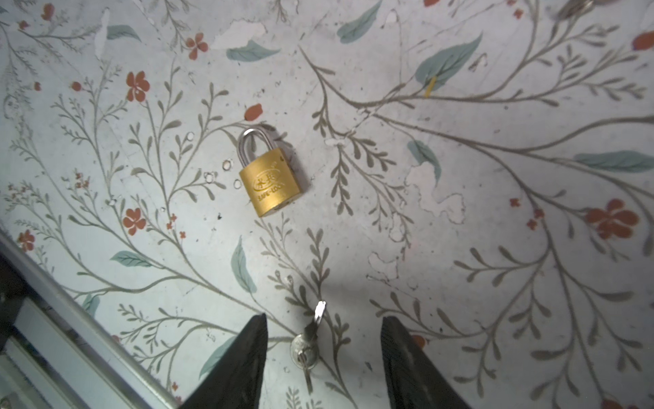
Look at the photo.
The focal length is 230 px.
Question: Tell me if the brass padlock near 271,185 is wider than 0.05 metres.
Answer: no

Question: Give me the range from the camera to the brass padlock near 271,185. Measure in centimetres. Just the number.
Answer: 10.8

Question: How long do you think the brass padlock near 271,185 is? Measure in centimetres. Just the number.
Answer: 4.3

